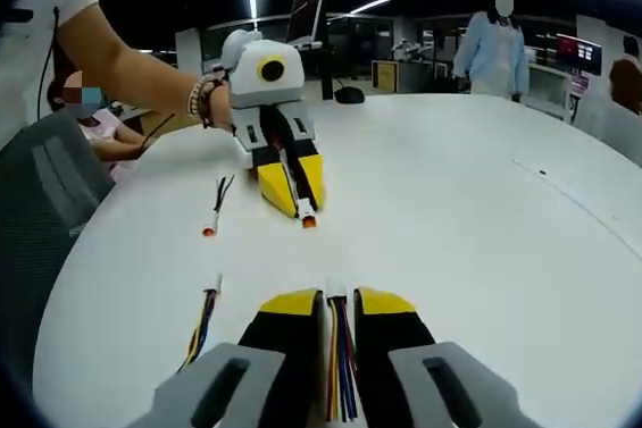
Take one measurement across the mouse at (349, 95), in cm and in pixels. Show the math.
Physical size ≈ 7.4 cm
Edge pixels: (334, 95), (364, 95)
Size in the image = 364 - 334 = 30 px
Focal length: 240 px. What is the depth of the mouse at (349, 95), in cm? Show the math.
Distance from the camera = focal length * physical size / size in the image = 240 * 7.4 / 30 = 59.2 cm
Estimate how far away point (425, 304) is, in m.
0.12
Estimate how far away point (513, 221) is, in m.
0.16
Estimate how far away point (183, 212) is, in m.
0.20
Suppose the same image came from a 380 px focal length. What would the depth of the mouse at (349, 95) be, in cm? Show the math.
Distance from the camera = focal length * physical size / size in the image = 380 * 7.4 / 30 = 93.7 cm
